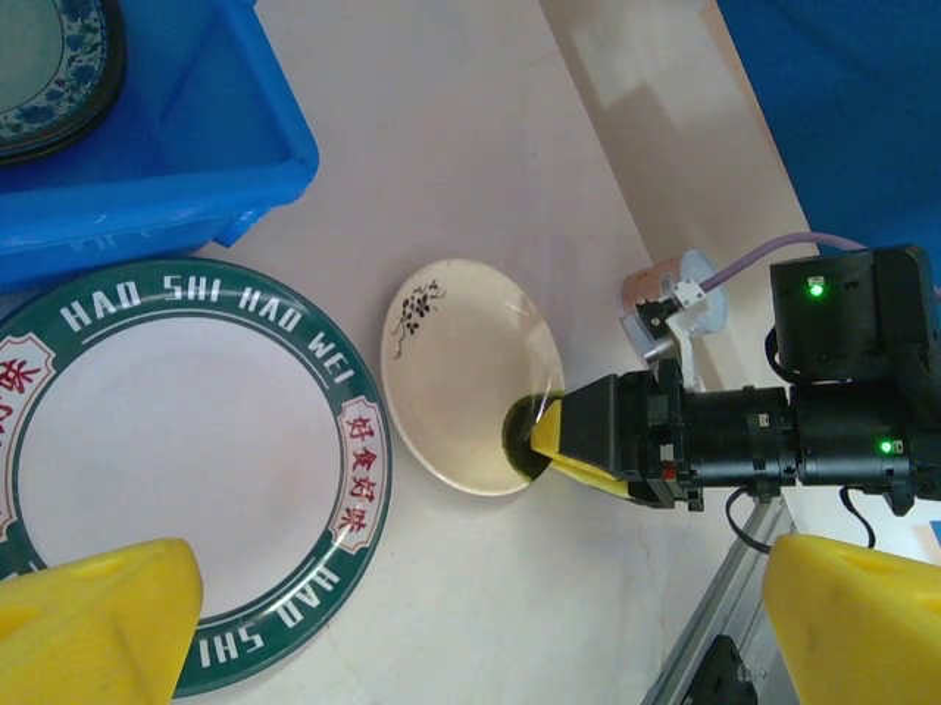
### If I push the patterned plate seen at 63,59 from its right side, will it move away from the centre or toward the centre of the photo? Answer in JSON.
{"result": "away from the centre"}

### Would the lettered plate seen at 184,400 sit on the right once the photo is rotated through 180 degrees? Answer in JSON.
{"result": "yes"}

